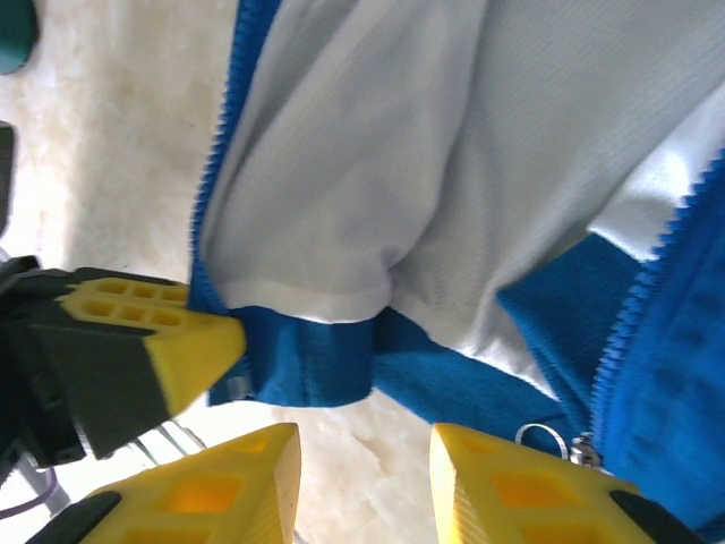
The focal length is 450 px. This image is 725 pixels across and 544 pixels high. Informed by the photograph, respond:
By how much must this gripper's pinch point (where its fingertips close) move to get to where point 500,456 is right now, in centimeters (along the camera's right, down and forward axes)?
(2.2, -0.5, -1.9)

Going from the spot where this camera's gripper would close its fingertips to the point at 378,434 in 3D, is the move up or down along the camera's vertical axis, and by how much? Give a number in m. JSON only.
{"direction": "down", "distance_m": 0.043}

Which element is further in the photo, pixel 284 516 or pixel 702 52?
pixel 702 52

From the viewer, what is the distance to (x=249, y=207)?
158mm

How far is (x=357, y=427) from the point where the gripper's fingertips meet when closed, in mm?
140

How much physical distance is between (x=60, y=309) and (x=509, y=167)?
0.171 m

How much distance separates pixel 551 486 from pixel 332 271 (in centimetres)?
11.1

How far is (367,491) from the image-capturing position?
22.7 centimetres

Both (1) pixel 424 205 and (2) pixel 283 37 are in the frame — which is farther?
(1) pixel 424 205

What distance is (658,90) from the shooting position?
0.445 ft

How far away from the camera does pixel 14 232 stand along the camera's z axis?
0.415 metres

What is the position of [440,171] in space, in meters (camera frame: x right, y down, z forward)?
(0.029, -0.040, 0.168)

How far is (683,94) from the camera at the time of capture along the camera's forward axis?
130 millimetres

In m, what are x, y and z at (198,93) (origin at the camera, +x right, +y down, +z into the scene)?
(-0.097, -0.108, 0.261)

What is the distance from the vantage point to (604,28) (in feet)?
0.480

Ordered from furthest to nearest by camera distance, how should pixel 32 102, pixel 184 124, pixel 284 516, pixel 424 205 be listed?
pixel 32 102 → pixel 184 124 → pixel 424 205 → pixel 284 516

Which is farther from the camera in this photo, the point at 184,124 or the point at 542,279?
the point at 184,124

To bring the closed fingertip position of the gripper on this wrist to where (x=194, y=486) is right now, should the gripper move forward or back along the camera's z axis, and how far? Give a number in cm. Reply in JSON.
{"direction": "back", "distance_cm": 2.3}

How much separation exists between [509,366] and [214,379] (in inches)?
4.53

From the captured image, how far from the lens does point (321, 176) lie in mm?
159

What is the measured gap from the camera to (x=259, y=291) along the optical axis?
0.171 metres

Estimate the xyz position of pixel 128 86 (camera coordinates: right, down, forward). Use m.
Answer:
(-0.157, -0.128, 0.297)

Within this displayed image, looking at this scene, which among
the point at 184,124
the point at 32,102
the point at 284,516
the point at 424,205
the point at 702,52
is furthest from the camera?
the point at 32,102

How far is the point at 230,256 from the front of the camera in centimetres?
16.7

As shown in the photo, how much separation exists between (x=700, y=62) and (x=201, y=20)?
9.61 inches

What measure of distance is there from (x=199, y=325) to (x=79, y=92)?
27.0 centimetres

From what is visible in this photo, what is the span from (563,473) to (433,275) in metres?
0.122
